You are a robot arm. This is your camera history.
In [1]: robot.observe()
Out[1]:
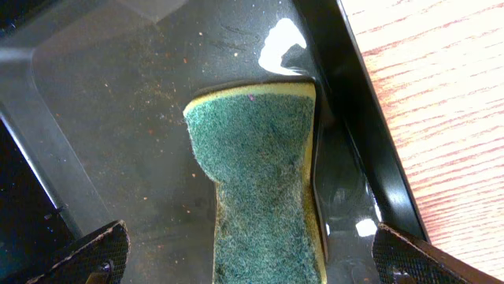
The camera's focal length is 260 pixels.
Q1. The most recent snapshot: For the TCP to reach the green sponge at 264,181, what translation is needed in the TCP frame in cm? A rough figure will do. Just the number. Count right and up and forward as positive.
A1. (1, 1, 2)

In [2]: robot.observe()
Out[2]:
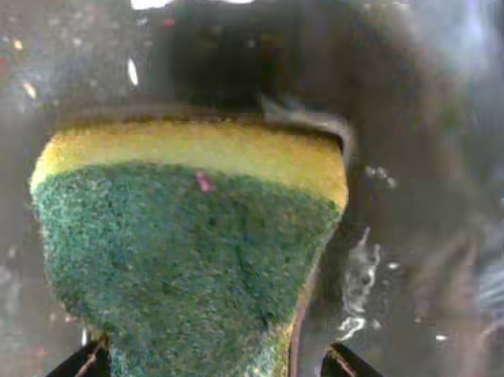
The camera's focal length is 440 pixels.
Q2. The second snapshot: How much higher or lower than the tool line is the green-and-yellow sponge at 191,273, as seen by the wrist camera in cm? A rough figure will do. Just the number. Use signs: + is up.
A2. 2

